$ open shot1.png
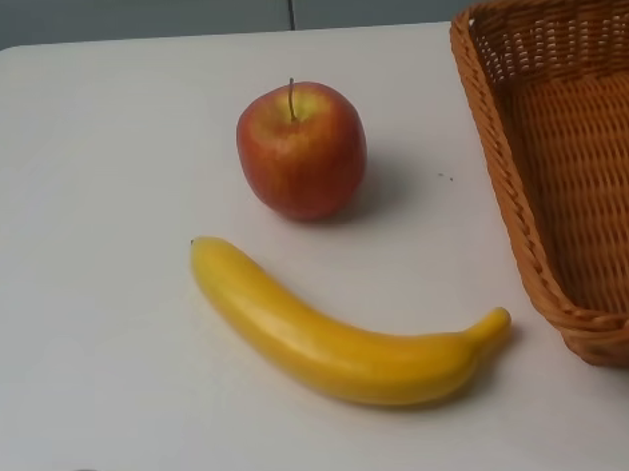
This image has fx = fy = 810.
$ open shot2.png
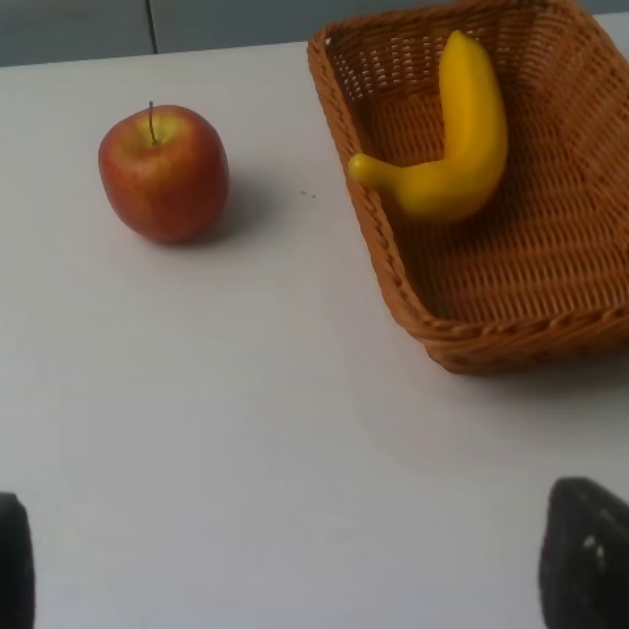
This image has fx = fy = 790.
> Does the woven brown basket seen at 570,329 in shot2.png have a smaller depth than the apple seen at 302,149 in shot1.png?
Yes.
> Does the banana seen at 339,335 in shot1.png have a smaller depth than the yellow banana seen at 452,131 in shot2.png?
Yes.
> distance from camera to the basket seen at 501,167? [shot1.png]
453 mm.
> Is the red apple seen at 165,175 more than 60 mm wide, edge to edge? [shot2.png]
Yes.
